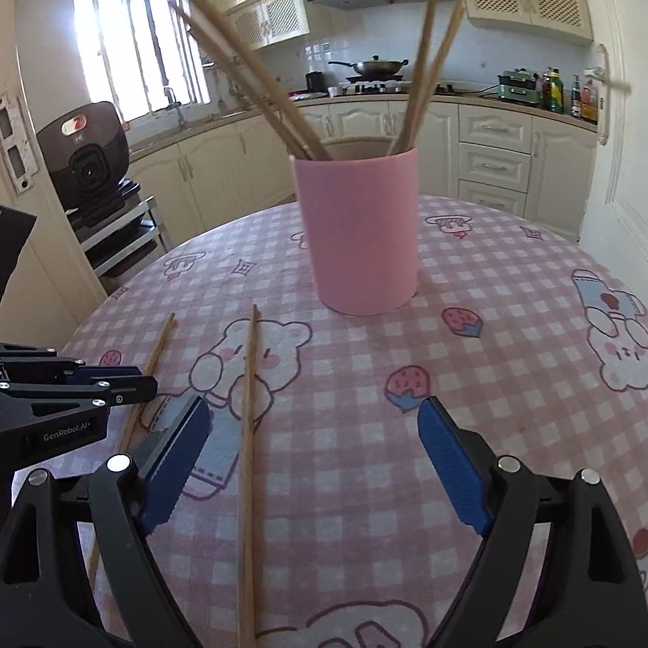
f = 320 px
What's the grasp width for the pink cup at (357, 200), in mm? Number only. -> 72
